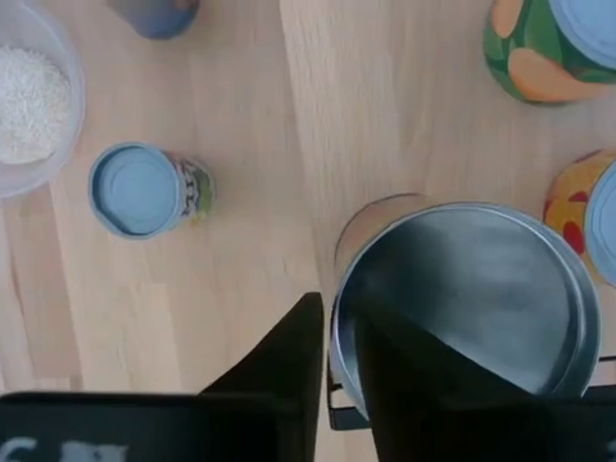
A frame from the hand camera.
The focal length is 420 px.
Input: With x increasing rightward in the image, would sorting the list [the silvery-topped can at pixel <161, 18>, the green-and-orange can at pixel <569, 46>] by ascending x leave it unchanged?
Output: yes
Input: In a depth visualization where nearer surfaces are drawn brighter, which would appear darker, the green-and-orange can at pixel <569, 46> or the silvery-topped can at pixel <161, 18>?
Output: the silvery-topped can
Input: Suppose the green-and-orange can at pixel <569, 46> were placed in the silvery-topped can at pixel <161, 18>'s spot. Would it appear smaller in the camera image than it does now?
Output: yes
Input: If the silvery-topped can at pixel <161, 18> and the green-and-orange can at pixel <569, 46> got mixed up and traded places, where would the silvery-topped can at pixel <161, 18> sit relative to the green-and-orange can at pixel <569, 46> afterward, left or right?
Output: right
